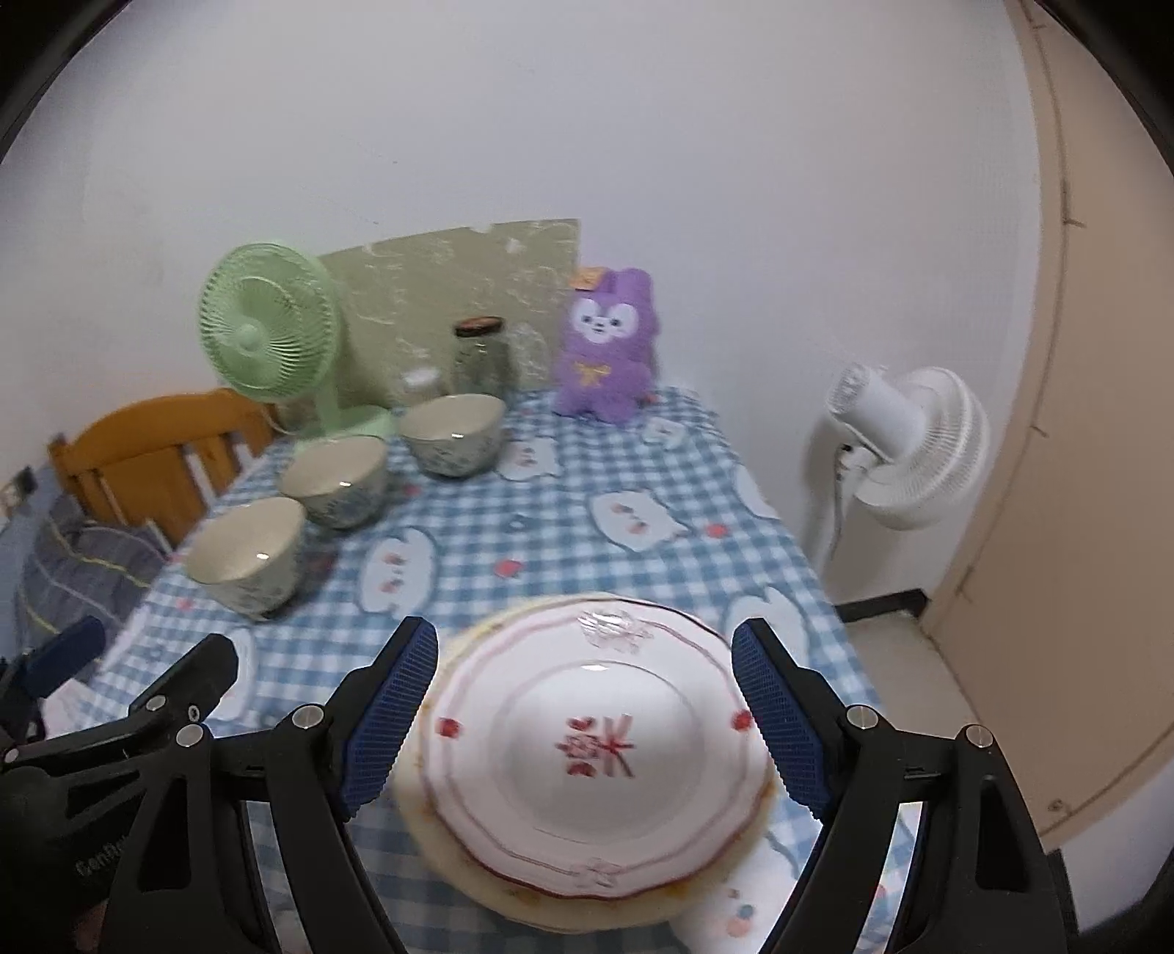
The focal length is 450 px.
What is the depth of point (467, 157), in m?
0.490
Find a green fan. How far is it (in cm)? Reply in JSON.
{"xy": [271, 323], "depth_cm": 39.5}
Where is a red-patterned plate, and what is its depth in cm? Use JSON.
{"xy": [593, 750], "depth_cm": 21.8}
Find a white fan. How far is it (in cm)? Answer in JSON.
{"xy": [923, 428], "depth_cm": 54.8}
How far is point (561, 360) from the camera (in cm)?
60.6
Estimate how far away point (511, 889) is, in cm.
13.9
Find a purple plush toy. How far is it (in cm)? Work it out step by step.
Pixel: (605, 362)
Endpoints: (564, 339), (651, 349)
Apparent size = √((651 − 564)² + (349 − 339)²) = 88 px
True size ≈ 12.0 cm
Depth = focal length × true size ÷ apparent size = 450 × 12.0 ÷ 88 = 61.4 cm
